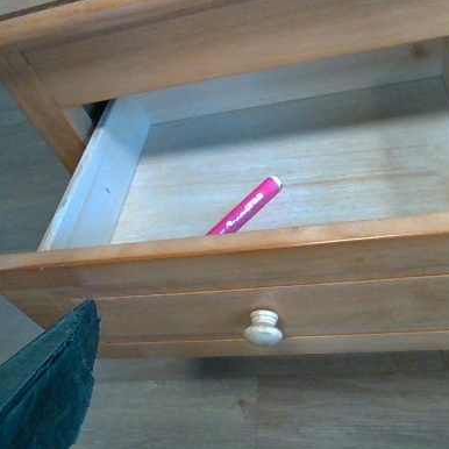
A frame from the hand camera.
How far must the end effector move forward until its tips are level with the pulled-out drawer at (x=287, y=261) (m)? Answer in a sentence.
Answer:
Ignoring sideways offset, the pulled-out drawer at (x=287, y=261) is ahead of the fingertips along the gripper's pointing direction by 0.137 metres.
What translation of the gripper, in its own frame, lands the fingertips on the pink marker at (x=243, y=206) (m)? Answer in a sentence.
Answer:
In the end effector's own frame, reaching the pink marker at (x=243, y=206) takes a move of 0.007 metres to the left, 0.138 metres down and 0.286 metres forward.
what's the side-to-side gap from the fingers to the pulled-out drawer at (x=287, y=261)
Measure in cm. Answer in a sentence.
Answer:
To line the gripper up with the pulled-out drawer at (x=287, y=261), it needs to move 1.8 centimetres to the right.
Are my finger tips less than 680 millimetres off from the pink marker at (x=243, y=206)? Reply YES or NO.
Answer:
YES.
